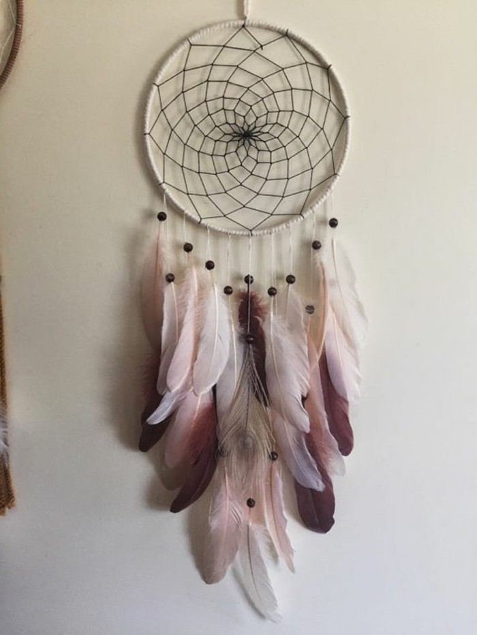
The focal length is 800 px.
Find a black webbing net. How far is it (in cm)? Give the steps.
Location: (245, 127)
Opposite edges: (235, 25), (257, 229)
Size in the image = sqrt((257 - 235)^2 + (229 - 25)^2) = 205 px
True size ≈ 19.2 cm
Distance = focal length * true size / size in the image = 800 * 19.2 / 205 = 74.9 cm
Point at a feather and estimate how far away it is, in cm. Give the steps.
Location: (246, 428)
Opposite edges: (243, 486), (247, 345)
Size in the image = sqrt((247 - 243)^2 + (486 - 345)^2) = 141 px
True size ≈ 13.5 cm
Distance = focal length * true size / size in the image = 800 * 13.5 / 141 = 76.6 cm
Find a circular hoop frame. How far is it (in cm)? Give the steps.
Location: (150, 107)
Opposite edges: (223, 23), (266, 233)
Size in the image = sqrt((266 - 223)^2 + (233 - 23)^2) = 214 px
True size ≈ 19.8 cm
Distance = focal length * true size / size in the image = 800 * 19.8 / 214 = 74.0 cm
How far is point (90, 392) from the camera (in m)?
0.783
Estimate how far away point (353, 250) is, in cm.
76.6
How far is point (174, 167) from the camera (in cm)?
75.4
